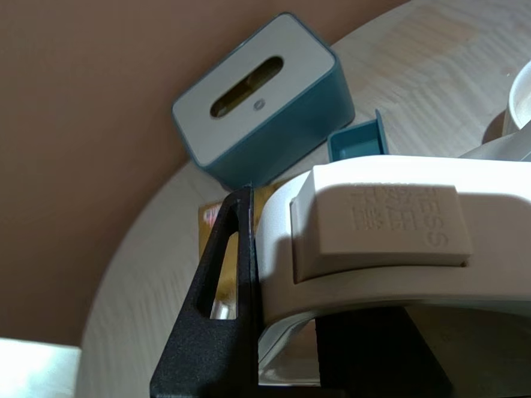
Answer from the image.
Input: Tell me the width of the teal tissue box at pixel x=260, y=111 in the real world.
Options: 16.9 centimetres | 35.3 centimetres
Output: 16.9 centimetres
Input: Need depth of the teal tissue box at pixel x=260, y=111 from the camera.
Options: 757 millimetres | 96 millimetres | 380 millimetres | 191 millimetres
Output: 380 millimetres
